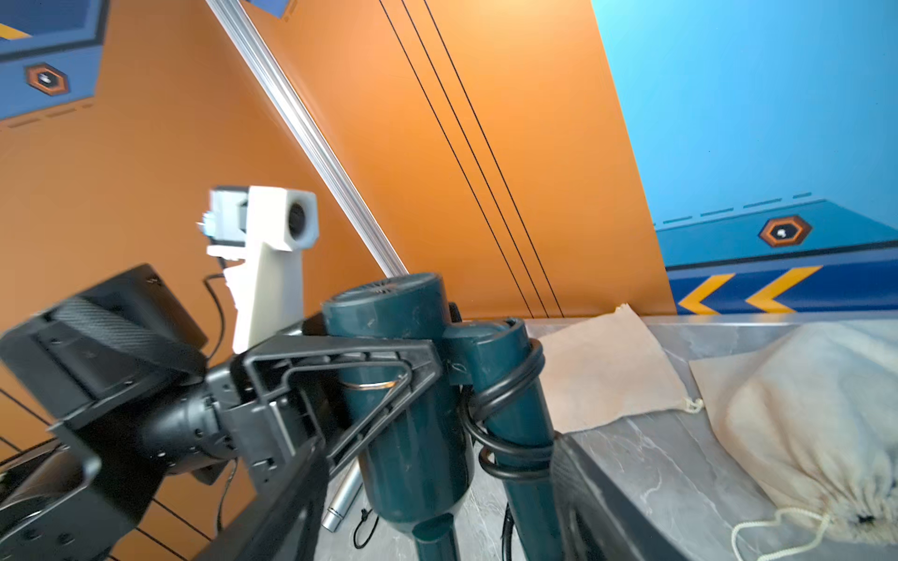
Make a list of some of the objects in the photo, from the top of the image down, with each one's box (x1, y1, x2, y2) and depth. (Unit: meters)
- silver cylindrical tube: [207, 0, 408, 277], 0.780 m
- beige cloth pouch: [539, 304, 702, 432], 0.515 m

